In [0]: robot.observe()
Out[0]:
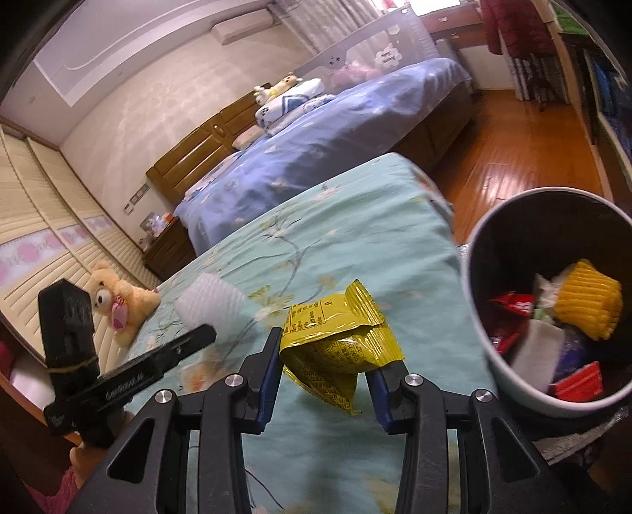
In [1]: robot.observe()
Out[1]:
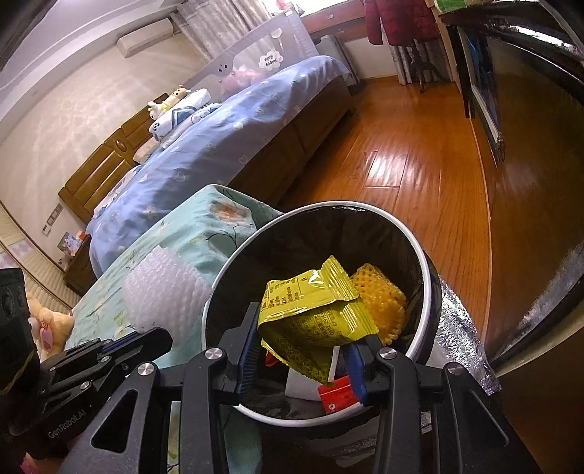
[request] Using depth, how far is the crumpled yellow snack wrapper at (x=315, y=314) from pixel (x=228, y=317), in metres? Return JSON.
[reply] {"answer_m": 0.158}
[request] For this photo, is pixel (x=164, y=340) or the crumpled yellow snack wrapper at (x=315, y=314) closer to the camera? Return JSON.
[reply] {"answer": "crumpled yellow snack wrapper at (x=315, y=314)"}
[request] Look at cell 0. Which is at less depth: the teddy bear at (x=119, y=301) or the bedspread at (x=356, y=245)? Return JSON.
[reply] {"answer": "bedspread"}
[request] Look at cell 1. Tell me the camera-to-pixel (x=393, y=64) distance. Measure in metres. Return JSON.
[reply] {"answer_m": 1.639}
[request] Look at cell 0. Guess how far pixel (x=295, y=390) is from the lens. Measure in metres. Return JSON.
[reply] {"answer_m": 0.158}
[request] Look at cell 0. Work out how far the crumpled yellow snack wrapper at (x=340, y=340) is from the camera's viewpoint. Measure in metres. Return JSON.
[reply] {"answer_m": 0.094}
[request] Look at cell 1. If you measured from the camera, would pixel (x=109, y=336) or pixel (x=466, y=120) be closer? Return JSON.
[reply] {"answer": "pixel (x=109, y=336)"}
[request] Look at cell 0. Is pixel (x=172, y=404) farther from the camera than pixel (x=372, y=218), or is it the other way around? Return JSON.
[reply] {"answer": "pixel (x=372, y=218)"}
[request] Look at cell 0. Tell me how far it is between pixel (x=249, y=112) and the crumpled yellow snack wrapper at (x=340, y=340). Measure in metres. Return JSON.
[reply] {"answer_m": 2.840}
